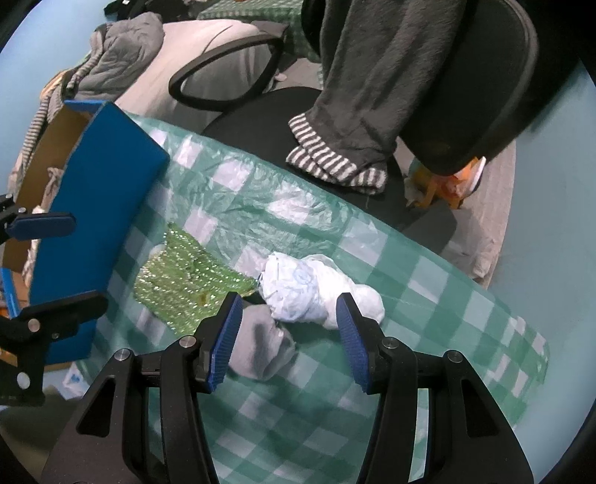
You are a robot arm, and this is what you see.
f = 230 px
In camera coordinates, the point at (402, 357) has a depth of 67 mm.
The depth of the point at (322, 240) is 192 mm.
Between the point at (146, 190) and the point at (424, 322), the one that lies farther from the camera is the point at (146, 190).
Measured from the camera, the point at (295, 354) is 177 mm away.
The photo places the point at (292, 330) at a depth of 181 mm.
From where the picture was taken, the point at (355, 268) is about 184 mm away.
